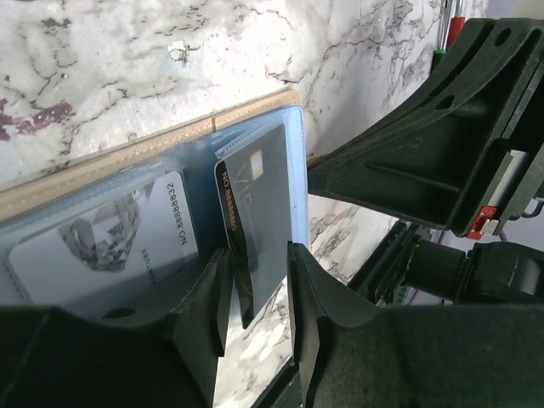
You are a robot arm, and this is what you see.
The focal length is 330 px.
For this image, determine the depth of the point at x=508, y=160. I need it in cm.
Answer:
Somewhere near 15.2 cm.
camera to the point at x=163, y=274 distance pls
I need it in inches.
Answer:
4.6 in, roughly.
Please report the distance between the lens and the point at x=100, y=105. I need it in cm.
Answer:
The camera is 10.2 cm from the point at x=100, y=105.
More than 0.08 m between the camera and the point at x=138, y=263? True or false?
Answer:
true
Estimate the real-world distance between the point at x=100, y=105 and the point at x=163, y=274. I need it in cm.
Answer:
Somewhere around 5.9 cm.
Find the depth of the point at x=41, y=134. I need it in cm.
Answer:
9.2 cm.
